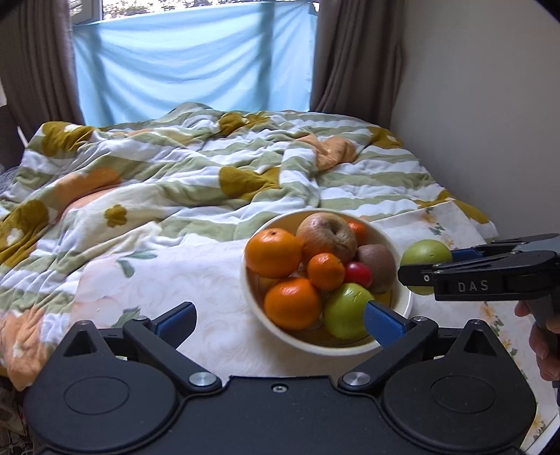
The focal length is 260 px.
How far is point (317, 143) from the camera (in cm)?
83.3
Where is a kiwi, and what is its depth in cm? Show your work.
Pixel: (378, 263)
Opposite edges: (369, 244), (389, 291)
Apparent size = √((389 - 369)² + (291 - 244)²) = 51 px
Actual size ≈ 5.7 cm
Distance from the camera = focal length × actual size / apparent size = 260 × 5.7 / 51 = 29.1 cm
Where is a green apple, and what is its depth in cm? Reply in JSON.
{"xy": [345, 312], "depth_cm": 22.3}
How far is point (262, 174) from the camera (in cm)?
76.2
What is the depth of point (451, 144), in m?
0.832
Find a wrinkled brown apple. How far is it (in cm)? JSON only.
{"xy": [327, 236], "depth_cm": 26.1}
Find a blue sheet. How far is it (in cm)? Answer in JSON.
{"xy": [193, 67], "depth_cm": 104.4}
